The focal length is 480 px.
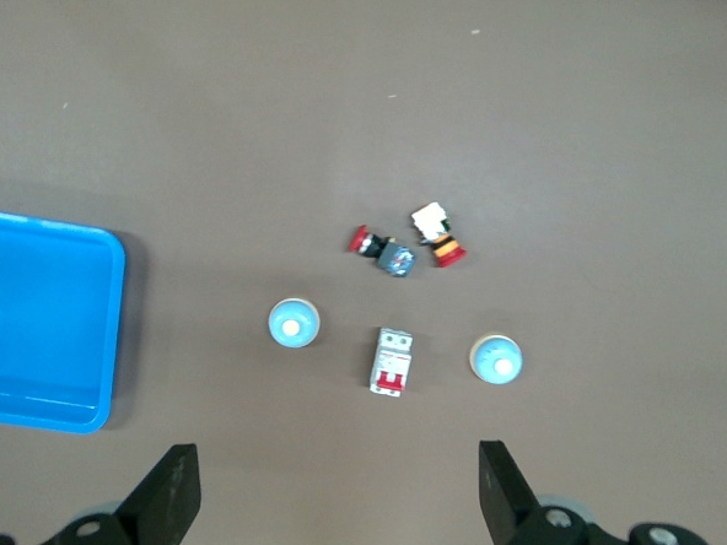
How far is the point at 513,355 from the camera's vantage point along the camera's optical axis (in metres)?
0.585

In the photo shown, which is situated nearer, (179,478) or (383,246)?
(179,478)

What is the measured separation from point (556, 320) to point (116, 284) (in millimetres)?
558

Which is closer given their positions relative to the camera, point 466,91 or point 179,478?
point 179,478

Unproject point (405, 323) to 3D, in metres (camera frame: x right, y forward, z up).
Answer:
(0.055, 0.617, -0.066)

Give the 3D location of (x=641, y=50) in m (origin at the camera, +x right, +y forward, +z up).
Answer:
(0.344, 0.580, 0.274)

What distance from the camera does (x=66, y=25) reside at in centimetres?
58.3

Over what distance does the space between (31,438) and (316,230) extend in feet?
1.566

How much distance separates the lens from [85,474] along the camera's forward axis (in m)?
0.641

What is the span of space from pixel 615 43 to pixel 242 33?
1.506ft

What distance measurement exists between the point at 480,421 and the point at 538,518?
0.557 m

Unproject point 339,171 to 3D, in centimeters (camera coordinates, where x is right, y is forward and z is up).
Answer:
(-3.0, 59.8, 12.7)

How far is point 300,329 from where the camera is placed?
0.573 meters

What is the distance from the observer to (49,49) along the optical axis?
586 millimetres

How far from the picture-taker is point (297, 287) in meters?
0.613

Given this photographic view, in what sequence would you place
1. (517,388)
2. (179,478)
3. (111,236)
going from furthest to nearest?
(517,388)
(111,236)
(179,478)

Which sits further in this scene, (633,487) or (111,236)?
(633,487)

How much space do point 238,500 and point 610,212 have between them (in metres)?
0.623

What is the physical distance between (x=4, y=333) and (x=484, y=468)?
2.280 ft

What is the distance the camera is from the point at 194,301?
2.021ft

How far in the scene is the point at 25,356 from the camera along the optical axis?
24.46 inches

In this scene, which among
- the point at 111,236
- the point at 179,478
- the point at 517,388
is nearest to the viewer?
the point at 179,478

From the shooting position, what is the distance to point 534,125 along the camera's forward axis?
59.0 cm
